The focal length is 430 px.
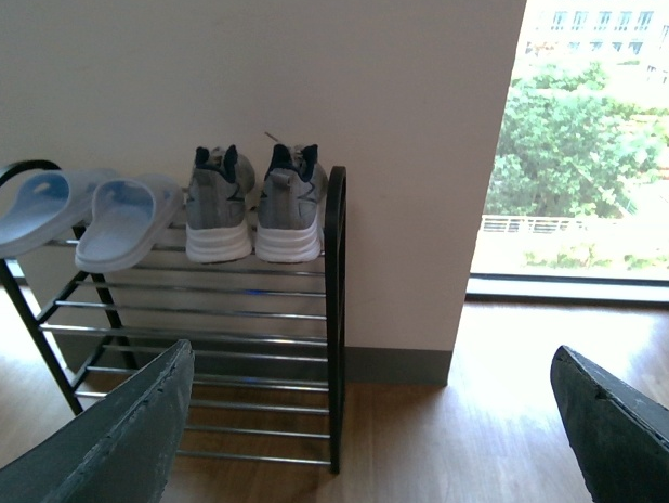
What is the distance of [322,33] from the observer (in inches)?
20.22

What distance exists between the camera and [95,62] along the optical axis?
54.1 cm

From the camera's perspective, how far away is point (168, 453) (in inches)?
3.40

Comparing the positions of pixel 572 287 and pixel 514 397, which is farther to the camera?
pixel 572 287

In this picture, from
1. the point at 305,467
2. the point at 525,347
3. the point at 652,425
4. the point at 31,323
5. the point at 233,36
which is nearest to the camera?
the point at 652,425

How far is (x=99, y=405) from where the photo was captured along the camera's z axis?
75mm

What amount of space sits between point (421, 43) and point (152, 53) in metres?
0.329

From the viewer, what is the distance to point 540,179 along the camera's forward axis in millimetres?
1057

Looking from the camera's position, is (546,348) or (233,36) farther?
(546,348)

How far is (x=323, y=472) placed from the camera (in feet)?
2.620

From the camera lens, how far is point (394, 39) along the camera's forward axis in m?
0.516

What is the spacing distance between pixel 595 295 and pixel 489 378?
47.3 centimetres

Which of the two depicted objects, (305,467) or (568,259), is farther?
(568,259)

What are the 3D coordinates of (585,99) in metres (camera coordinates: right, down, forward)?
(0.548, -0.333, 0.938)

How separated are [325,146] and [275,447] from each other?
59.0 centimetres

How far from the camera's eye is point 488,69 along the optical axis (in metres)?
0.533

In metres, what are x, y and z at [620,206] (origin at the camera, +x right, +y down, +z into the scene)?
(0.730, -0.115, 1.088)

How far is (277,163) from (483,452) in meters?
0.699

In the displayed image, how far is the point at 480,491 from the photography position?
770 millimetres

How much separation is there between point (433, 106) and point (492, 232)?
0.682 m

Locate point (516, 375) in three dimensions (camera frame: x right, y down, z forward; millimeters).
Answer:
(427, 290, 996)

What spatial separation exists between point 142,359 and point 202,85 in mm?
556

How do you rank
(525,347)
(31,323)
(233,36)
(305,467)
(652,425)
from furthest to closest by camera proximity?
(525,347)
(305,467)
(31,323)
(233,36)
(652,425)
